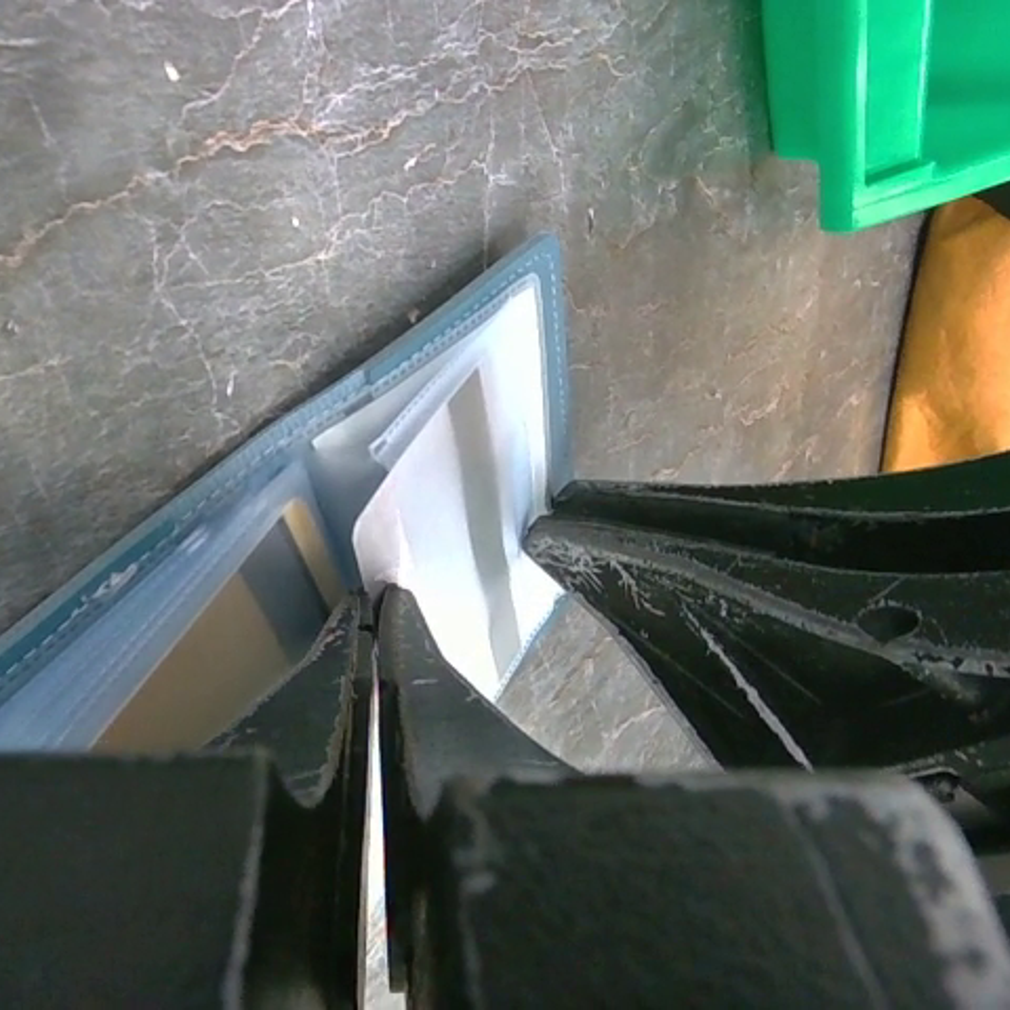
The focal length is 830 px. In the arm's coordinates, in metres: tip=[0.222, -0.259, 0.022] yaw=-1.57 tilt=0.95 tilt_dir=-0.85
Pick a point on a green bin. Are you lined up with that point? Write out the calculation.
Green bin: at (914, 99)
Where the gripper would land if lowered vertically: (317, 593)
Gap right in the picture ≈ 0.174 m
Gap up in the picture ≈ 0.103 m
Picture right, in the arm's axes = (cos(yaw), sin(yaw)) = (cos(-1.57), sin(-1.57)) = (0.001, -1.000)
Picture up, in the arm's axes = (-sin(yaw), cos(yaw)) = (1.000, 0.001)
Move = gap right × picture right + gap up × picture up = 0.174 × (0.001, -1.000) + 0.103 × (1.000, 0.001) = (0.103, -0.174) m
Target = tip + move = (0.222, -0.259) + (0.103, -0.174) = (0.325, -0.433) m
Distance to move = √(0.103² + (-0.174)²) = 0.202 m
Lined up (within 0.02 m)? 0.202 ≥ 0.02, so no
